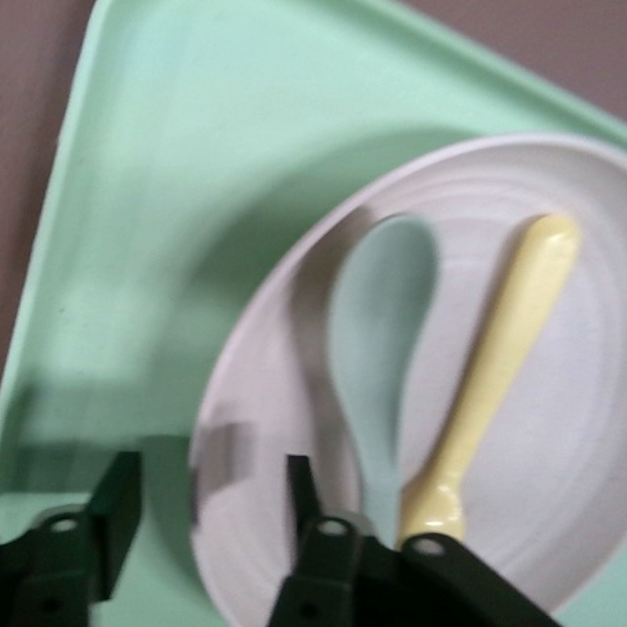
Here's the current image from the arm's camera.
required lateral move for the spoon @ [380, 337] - Right.
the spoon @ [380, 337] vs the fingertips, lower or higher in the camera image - Higher.
